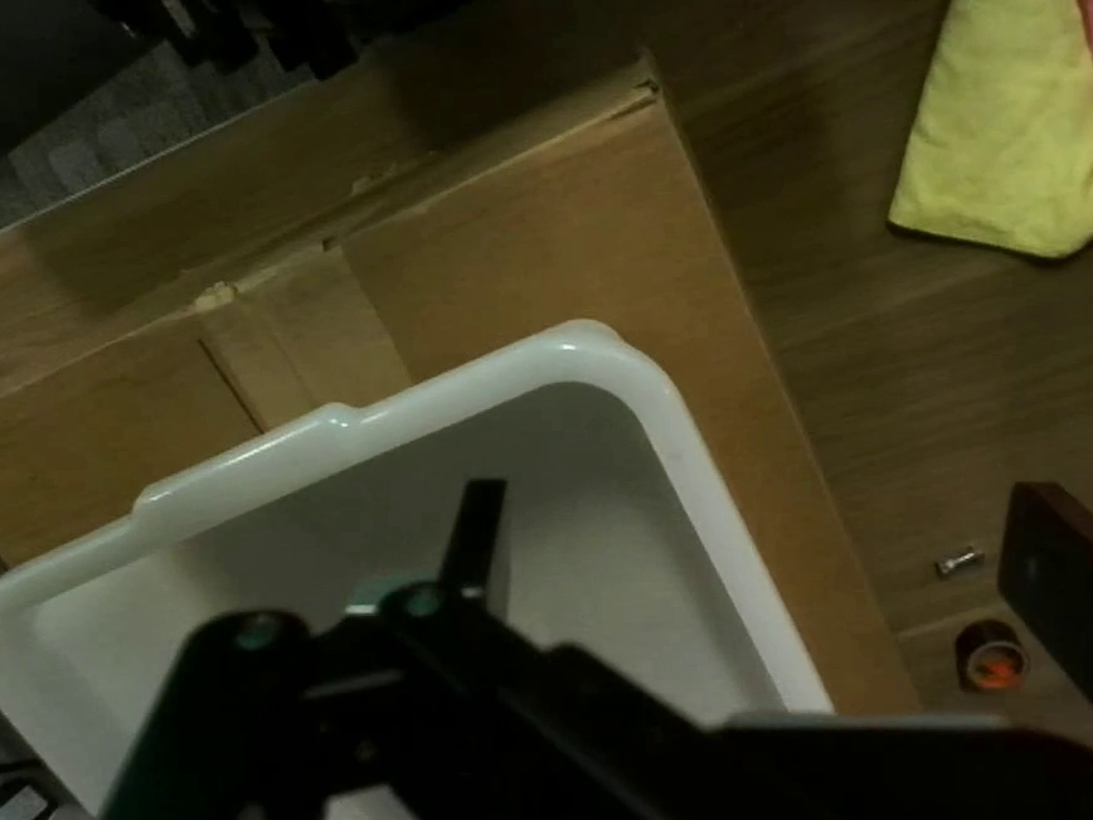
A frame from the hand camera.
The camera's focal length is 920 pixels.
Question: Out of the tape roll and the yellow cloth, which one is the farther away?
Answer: The tape roll sits farther back.

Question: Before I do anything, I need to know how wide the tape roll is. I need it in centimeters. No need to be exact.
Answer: I'd say 5 cm.

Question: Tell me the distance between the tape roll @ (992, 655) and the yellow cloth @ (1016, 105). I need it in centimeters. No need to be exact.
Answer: Around 41 cm, point to point.

